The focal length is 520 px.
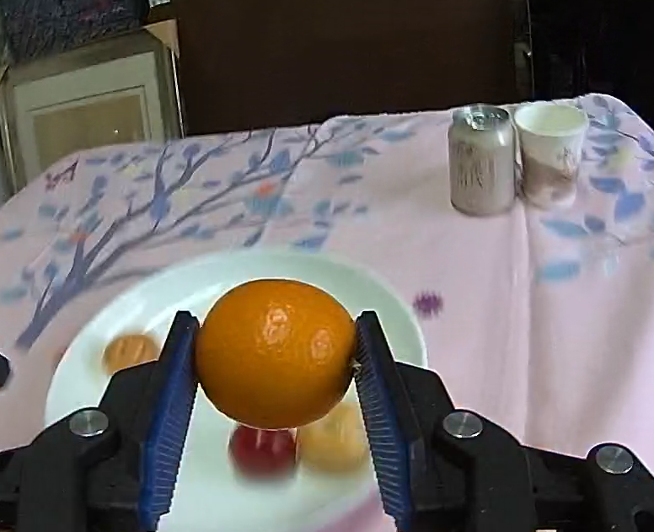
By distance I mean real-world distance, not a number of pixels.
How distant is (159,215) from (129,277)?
0.111 metres

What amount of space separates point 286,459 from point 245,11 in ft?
3.693

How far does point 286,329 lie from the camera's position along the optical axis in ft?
0.363

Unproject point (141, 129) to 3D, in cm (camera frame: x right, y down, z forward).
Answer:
(-48.8, -35.3, 127.1)

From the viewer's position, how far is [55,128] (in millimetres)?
1315

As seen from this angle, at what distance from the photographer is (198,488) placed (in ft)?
0.952

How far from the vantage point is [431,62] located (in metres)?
1.123

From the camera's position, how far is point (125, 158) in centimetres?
70.0

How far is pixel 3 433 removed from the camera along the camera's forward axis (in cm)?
33.7

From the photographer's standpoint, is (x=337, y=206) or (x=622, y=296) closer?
(x=622, y=296)

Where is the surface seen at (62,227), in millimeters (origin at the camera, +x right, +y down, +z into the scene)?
(-323, -41, 579)

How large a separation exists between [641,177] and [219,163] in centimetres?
49.8

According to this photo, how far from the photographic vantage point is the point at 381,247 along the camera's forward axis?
46.8 centimetres

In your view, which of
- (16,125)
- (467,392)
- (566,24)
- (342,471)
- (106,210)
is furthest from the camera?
(16,125)

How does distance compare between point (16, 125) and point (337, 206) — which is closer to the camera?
point (337, 206)

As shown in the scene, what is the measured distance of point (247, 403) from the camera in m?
0.110

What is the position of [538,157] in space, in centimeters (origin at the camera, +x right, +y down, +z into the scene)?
(19.5, -9.3, 44.1)

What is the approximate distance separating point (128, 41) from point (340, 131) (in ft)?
2.767

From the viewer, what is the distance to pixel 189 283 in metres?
0.419

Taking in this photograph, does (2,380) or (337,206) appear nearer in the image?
(2,380)

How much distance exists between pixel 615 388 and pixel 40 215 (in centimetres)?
66.4

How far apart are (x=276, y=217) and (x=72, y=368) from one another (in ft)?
0.859

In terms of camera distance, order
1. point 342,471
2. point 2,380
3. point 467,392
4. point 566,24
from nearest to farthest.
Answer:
point 2,380 → point 342,471 → point 467,392 → point 566,24
